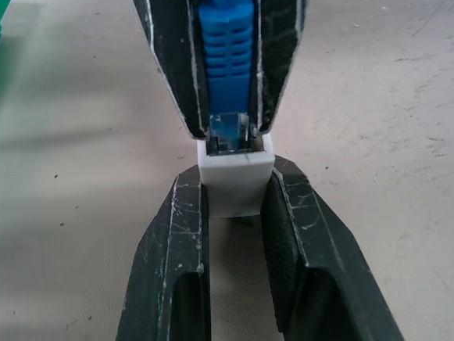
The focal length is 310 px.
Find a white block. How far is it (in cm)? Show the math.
Pixel: (234, 180)
Edge pixels: (202, 180), (270, 173)
Size in pixels = √((270 − 202)² + (180 − 173)²) = 68 px
True size ≈ 1.7 cm
Depth = focal length × true size / size in pixels = 310 × 1.7 / 68 = 7.8 cm
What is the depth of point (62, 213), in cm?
10.3
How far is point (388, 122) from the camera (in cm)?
11.0
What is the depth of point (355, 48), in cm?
12.9
